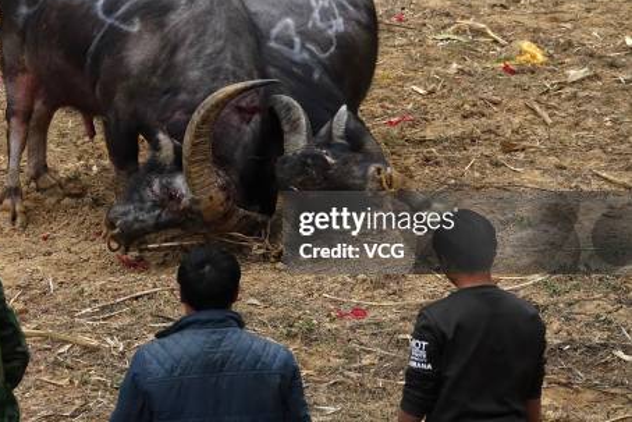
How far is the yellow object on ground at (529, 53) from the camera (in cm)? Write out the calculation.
Endpoints: (515, 57), (547, 57)
Real size ≈ 22.6 cm
Size in pixels = 547 - 515 = 32 px
Focal length ≈ 2400 px
Distance = focal length · real size / size in pixels = 2400 · 22.6 / 32 = 1695.0 cm
